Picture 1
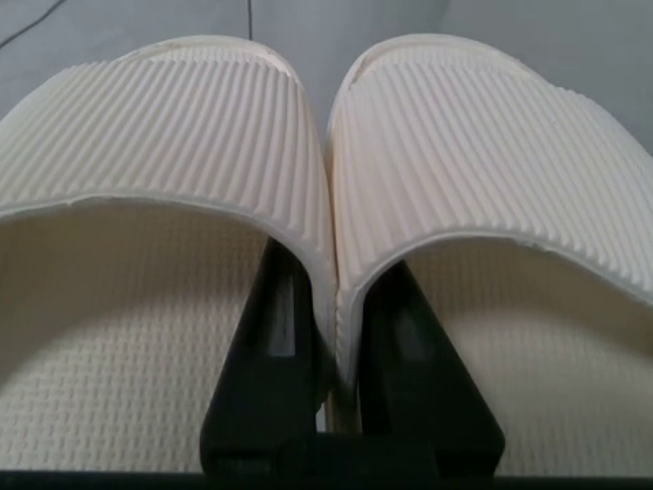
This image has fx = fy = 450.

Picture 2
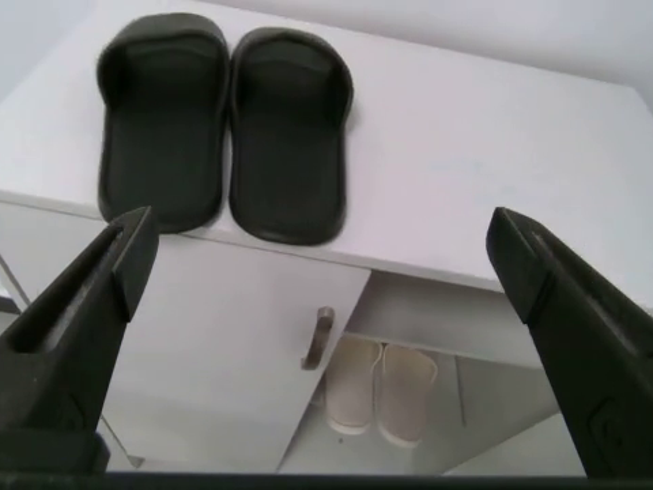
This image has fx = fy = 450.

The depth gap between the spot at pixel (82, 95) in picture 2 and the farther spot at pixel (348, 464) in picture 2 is 43.3 cm.
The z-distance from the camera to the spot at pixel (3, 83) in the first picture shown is 82.9 cm.
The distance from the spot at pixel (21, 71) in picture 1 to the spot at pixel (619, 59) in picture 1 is 99.7 cm.
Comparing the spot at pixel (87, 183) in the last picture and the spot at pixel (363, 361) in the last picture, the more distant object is the spot at pixel (363, 361) in the last picture.
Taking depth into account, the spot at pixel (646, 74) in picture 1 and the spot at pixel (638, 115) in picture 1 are 3.7 cm apart.
